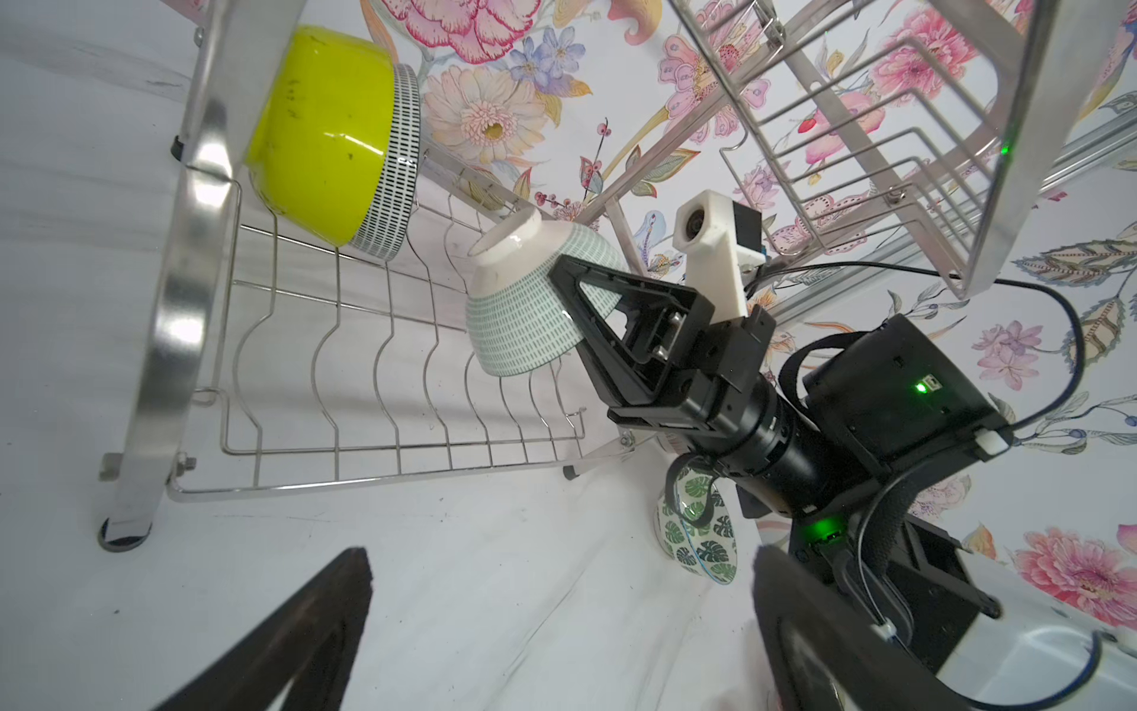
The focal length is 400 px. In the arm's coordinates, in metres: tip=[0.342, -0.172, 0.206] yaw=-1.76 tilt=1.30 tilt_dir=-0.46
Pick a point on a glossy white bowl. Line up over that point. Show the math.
Glossy white bowl: at (523, 320)
Going straight down, the gripper lands at: (283, 659)
Offset right in the picture ≈ 0.021 m
Offset up in the picture ≈ 0.129 m
Picture right, in the arm's axes = (cos(yaw), sin(yaw)) = (cos(-1.76), sin(-1.76)) = (-0.188, -0.982)
Picture up, in the arm's axes = (-sin(yaw), cos(yaw)) = (0.982, -0.188)
Move = offset right × picture right + offset up × picture up = 0.021 × (-0.188, -0.982) + 0.129 × (0.982, -0.188) = (0.123, -0.045) m
New position = tip + move = (0.342, -0.172) + (0.123, -0.045) = (0.465, -0.217) m
Distance to move = √(0.123² + (-0.045)²) = 0.131 m
Lined up before moving (within 0.02 m)? 0.131 ≥ 0.02, so no
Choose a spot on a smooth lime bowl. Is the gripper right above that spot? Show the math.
Smooth lime bowl: at (320, 135)
Going straight down, the gripper lands at: (283, 659)
Offset right in the picture ≈ -0.099 m (measured in the arm's xy plane; from this camera angle, the point appears right of the landing spot)
Offset up in the picture ≈ 0.180 m
Picture right, in the arm's axes = (cos(yaw), sin(yaw)) = (cos(-1.76), sin(-1.76)) = (-0.188, -0.982)
Picture up, in the arm's axes = (-sin(yaw), cos(yaw)) = (0.982, -0.188)
Move = offset right × picture right + offset up × picture up = -0.099 × (-0.188, -0.982) + 0.180 × (0.982, -0.188) = (0.195, 0.063) m
New position = tip + move = (0.342, -0.172) + (0.195, 0.063) = (0.537, -0.109) m
Distance to move = √(0.195² + 0.063²) = 0.205 m
Lined up (within 0.02 m)? 0.205 ≥ 0.02, so no
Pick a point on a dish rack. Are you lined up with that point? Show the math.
Dish rack: at (344, 394)
Going straight down, the gripper lands at: (283, 659)
Offset right in the picture ≈ -0.019 m (measured in the arm's xy plane; from this camera angle, the point appears right of the landing spot)
Offset up in the picture ≈ 0.139 m
Picture right, in the arm's axes = (cos(yaw), sin(yaw)) = (cos(-1.76), sin(-1.76)) = (-0.188, -0.982)
Picture up, in the arm's axes = (-sin(yaw), cos(yaw)) = (0.982, -0.188)
Move = offset right × picture right + offset up × picture up = -0.019 × (-0.188, -0.982) + 0.139 × (0.982, -0.188) = (0.140, -0.007) m
New position = tip + move = (0.342, -0.172) + (0.140, -0.007) = (0.482, -0.179) m
Distance to move = √(0.140² + (-0.007)²) = 0.140 m
Lined up (within 0.02 m)? 0.140 ≥ 0.02, so no
